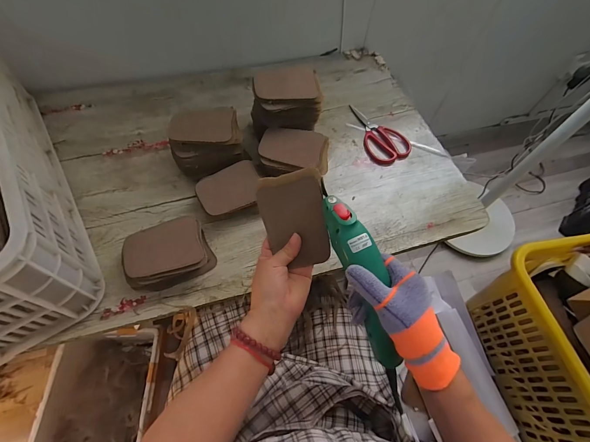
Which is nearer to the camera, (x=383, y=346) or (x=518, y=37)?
(x=383, y=346)

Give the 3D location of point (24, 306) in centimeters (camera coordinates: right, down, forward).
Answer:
(-34.4, 10.9, 37.5)

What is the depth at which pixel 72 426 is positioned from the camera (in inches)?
28.69

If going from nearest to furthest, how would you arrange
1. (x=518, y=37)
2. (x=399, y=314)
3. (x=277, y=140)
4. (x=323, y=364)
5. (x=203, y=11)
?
(x=399, y=314) → (x=323, y=364) → (x=277, y=140) → (x=203, y=11) → (x=518, y=37)

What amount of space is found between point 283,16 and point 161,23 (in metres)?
0.31

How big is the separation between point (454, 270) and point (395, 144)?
699 mm

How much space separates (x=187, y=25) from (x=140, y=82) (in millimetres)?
192

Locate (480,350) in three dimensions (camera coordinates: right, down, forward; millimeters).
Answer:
(576, 403, 916)

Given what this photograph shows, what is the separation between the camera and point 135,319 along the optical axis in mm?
467

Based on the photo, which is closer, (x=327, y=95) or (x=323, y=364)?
(x=323, y=364)

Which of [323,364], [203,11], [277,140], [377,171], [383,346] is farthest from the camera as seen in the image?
[203,11]

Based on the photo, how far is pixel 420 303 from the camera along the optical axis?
306mm

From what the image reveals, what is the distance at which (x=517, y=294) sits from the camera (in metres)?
0.76

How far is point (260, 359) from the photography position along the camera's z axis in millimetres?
335

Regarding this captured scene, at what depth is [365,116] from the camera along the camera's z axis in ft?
2.43

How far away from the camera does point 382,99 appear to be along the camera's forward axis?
30.62 inches

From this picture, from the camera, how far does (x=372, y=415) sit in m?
0.38

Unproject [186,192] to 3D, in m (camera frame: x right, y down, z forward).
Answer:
(-0.220, -0.058, 0.597)

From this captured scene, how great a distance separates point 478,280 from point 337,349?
0.89 meters

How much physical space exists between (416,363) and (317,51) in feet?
2.75

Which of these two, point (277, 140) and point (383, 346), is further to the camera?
point (277, 140)

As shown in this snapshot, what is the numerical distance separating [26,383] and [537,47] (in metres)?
2.30

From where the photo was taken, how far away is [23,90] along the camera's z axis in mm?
674
